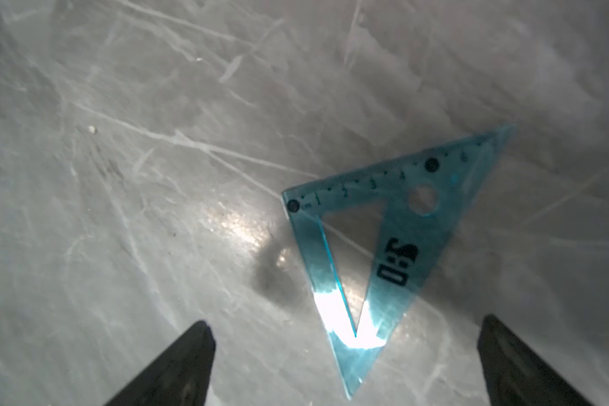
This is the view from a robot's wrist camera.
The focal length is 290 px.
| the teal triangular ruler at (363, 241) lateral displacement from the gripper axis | 0.8cm right. |
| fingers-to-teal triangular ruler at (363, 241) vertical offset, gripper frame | 2.1cm up. |
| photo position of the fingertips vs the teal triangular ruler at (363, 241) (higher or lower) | Lower. |
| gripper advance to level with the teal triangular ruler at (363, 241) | 1.9cm. |
